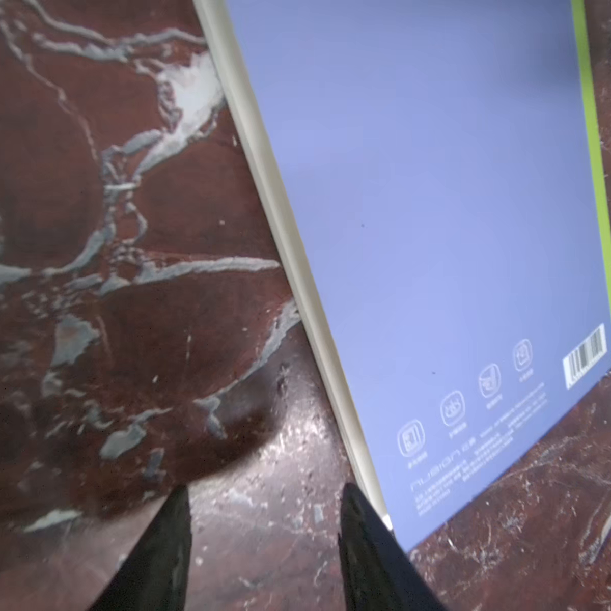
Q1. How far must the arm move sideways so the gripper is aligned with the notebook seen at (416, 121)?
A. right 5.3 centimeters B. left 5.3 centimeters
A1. A

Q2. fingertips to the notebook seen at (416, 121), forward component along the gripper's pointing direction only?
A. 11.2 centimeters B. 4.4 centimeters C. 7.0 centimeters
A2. C

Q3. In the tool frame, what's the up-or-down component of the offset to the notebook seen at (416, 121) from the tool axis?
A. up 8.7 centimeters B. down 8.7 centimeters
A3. A

